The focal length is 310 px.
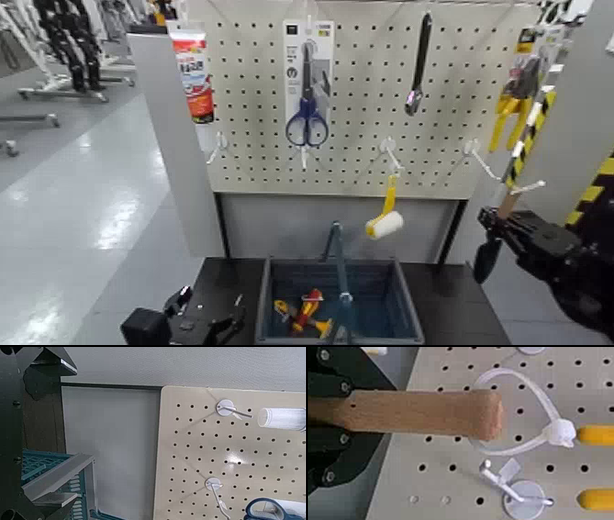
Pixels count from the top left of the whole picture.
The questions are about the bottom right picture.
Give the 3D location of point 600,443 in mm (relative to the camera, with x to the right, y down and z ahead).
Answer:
(79, 6, 162)

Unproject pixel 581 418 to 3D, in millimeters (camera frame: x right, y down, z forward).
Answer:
(110, -14, 266)

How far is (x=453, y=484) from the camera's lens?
0.897 ft

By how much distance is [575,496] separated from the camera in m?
0.237

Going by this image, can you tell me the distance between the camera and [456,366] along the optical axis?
1.110 feet

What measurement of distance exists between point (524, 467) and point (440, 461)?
77 mm

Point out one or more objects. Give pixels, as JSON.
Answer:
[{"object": "handle", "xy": [397, 415]}]

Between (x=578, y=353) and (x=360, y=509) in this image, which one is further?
(x=360, y=509)

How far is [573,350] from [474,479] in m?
0.170

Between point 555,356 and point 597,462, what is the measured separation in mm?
126

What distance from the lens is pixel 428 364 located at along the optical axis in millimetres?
350

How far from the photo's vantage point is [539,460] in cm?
26.0

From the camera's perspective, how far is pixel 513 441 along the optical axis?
27.5cm

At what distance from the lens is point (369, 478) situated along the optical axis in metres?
0.337

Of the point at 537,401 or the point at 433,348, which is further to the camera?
the point at 433,348

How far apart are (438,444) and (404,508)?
2.43 inches

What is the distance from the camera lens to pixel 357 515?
32.2 centimetres

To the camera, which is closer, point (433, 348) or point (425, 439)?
point (425, 439)
